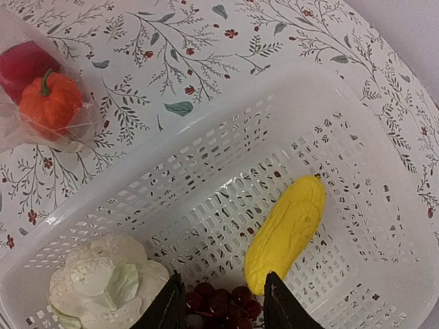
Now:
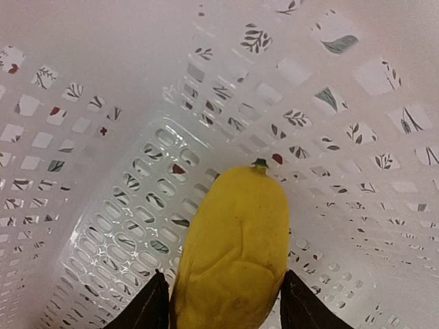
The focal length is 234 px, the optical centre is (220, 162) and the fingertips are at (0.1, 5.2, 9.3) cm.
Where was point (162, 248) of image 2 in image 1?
[258, 210]
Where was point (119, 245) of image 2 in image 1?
[235, 203]
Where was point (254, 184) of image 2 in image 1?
[316, 180]
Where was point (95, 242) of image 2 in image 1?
[222, 198]
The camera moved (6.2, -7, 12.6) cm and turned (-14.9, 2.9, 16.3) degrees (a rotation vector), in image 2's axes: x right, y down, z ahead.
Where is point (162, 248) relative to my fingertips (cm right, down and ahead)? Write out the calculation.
Match in image 1: (258, 210)
Lens distortion: small
Without the rotation = (258, 210) rotated by (14.9, -2.9, -16.3) degrees = (249, 139)
Shift in y = 139 - 248 = -109 px
Pixels from centre = 139 - 162 = -23 px
Depth = (focal length * move down - pixels from centre * move ahead) / shift = (234 * (-7) - (-23) * 12.6) / (-109) = (-1638 - (-289.8)) / (-109) = -1348.2 / (-109) = 12.4 cm
Right of the camera: about -3.3 cm
Down from the camera: about 4.9 cm
From the fingertips = (right, down, depth) - fingertips = (-3.3, 4.9, 12.4) - (0.1, 5.2, 9.3) = (-3.4, -0.3, 3.1) cm
Between the fingers? no
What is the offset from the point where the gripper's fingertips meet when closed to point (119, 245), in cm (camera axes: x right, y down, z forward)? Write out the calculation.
Match in image 1: (235, 203)
Lens distortion: too large to triangulate
Depth: about 11.5 cm
Right of the camera: about -5.6 cm
Down from the camera: about 4.6 cm
From the fingertips = (right, down, depth) - fingertips = (-5.6, 4.6, 11.5) - (0.1, 5.2, 9.3) = (-5.7, -0.6, 2.2) cm
Between the fingers? no
